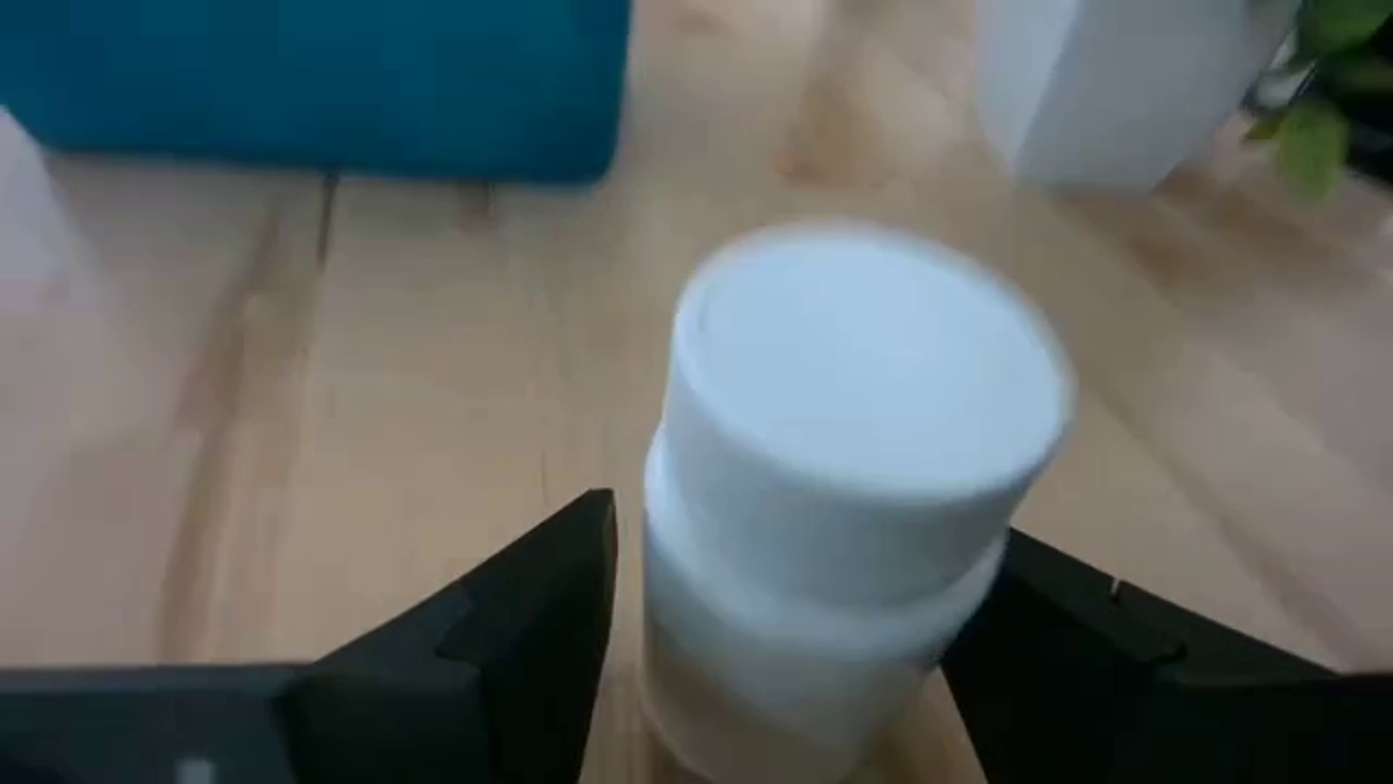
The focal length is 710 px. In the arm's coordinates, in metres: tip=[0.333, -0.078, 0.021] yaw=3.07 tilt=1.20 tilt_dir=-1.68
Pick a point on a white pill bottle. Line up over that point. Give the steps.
White pill bottle: at (867, 406)
Spot straight below the gripper: (767, 523)
Error right in the picture ≈ 0.000 m
Error up in the picture ≈ -0.026 m, ignoring height (the point only appears above the landing spot because of the viewpoint)
Picture right, in the arm's axes = (cos(yaw), sin(yaw)) = (cos(3.07), sin(3.07)) = (-0.997, 0.072)
Picture up, in the arm's axes = (-sin(yaw), cos(yaw)) = (-0.072, -0.997)
Move = error right * picture right + error up * picture up = 0.000 * (-0.997, 0.072) + (-0.026) * (-0.072, -0.997) = (0.002, 0.026) m
Target = tip + move = (0.333, -0.078) + (0.002, 0.026) = (0.335, -0.052) m
Distance to move = sqrt(0.002^2 + 0.026^2) = 0.026 m
Lined up already (within 0.02 m)? 0.026 >= 0.02, so no
